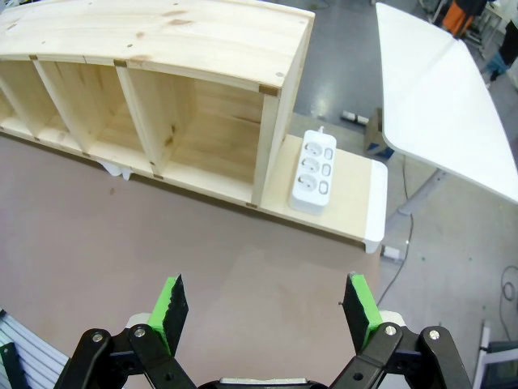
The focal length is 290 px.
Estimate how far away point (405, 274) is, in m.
1.47
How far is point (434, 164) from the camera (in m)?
0.74
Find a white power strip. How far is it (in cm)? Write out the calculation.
Location: (310, 196)
Edges: (297, 166), (332, 173)
Size in pixels = √((332 − 297)² + (173 − 166)²) = 36 px
Physical size ≈ 6.9 cm
Distance = focal length × physical size / size in pixels = 290 × 6.9 / 36 = 55.6 cm
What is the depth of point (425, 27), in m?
1.24
